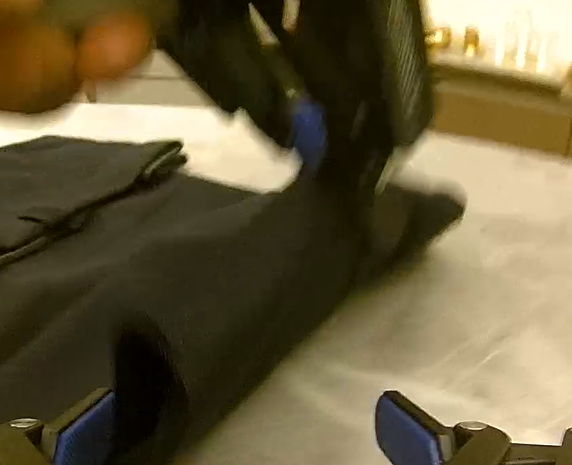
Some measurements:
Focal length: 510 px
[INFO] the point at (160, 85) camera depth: 68.1in.
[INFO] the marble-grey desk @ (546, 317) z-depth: 10.0in.
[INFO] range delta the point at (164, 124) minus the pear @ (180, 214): Pear not found.
